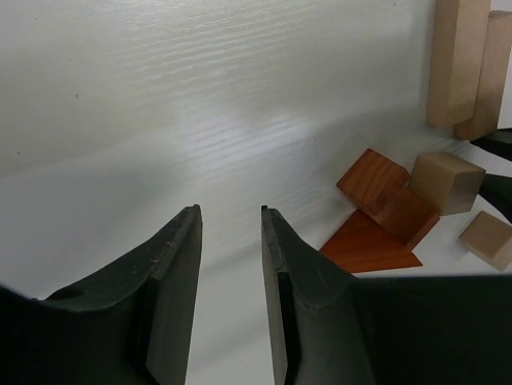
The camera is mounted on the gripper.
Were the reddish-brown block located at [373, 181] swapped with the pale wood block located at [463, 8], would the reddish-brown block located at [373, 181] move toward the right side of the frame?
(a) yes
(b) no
(a) yes
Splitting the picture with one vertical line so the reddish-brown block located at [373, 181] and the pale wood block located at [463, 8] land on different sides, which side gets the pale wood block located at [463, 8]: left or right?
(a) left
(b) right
(b) right
